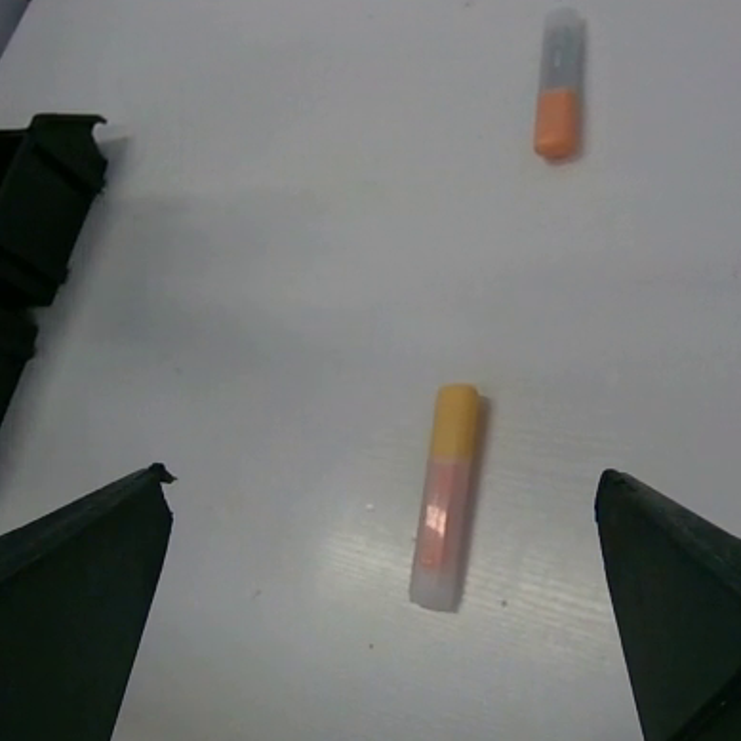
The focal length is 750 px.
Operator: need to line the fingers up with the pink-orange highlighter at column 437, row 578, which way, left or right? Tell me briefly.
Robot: My answer: right.
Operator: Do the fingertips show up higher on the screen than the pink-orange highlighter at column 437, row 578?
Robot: Yes.
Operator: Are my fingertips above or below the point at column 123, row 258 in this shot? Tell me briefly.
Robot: In the shot, the fingertips are below the point at column 123, row 258.
